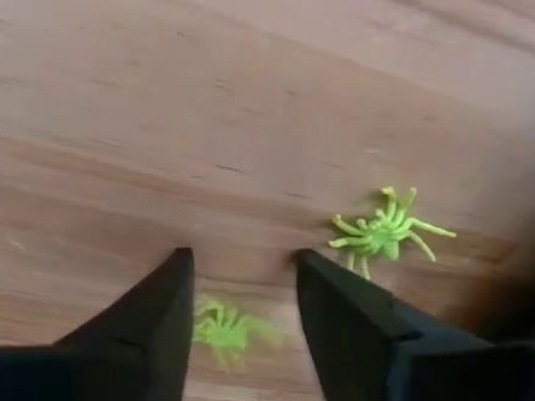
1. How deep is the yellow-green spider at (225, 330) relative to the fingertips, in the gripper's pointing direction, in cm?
Roughly 0.6 centimeters ahead of the tips.
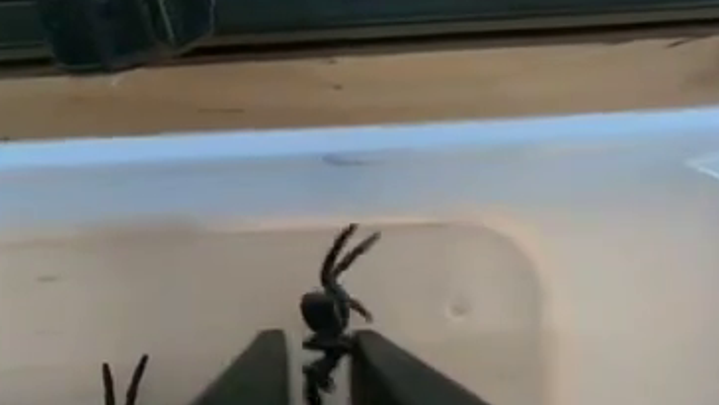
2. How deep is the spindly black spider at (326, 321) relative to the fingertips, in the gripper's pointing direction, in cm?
Roughly 0.6 centimeters ahead of the tips.
